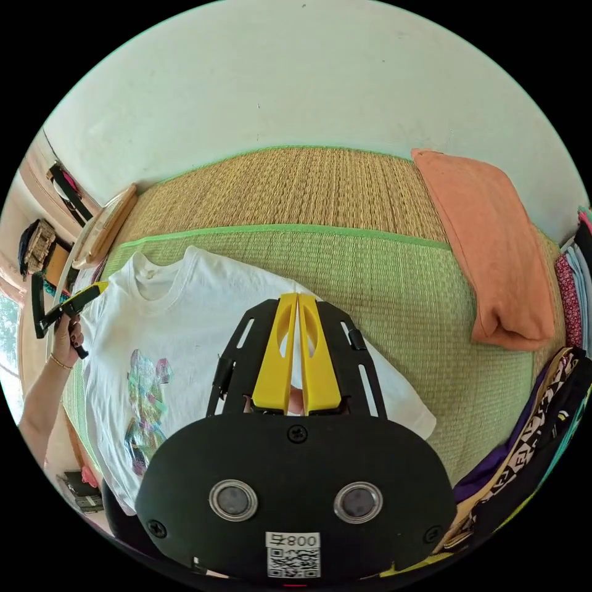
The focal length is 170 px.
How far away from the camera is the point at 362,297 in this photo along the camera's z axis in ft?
0.619

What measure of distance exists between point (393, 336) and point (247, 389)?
16.4cm

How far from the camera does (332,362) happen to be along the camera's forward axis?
0.240ft

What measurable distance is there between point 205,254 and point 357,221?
226 millimetres

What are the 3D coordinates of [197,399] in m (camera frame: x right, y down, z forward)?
(-0.125, 0.123, 0.171)

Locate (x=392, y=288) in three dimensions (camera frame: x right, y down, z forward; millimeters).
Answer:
(111, -14, 185)

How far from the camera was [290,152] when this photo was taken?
29.8 centimetres

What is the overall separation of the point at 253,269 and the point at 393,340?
0.184m

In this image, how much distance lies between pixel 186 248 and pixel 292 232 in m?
0.184

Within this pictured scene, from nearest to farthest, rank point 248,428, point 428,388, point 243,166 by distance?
point 248,428, point 428,388, point 243,166

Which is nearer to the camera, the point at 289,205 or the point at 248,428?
the point at 248,428

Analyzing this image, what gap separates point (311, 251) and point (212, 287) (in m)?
0.140

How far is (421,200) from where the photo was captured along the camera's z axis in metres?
0.223

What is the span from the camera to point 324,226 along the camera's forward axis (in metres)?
0.223

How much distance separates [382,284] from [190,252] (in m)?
0.281

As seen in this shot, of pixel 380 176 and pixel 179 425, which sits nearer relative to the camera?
pixel 179 425

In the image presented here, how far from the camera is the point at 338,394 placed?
0.199 feet

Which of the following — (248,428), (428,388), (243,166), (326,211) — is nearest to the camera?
(248,428)

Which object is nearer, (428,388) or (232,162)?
(428,388)

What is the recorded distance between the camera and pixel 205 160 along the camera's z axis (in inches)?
13.53

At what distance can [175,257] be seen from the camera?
24.9cm

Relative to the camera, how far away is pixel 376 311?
18.1cm

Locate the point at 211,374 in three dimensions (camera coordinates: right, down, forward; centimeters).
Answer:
(-10.3, 8.9, 18.0)
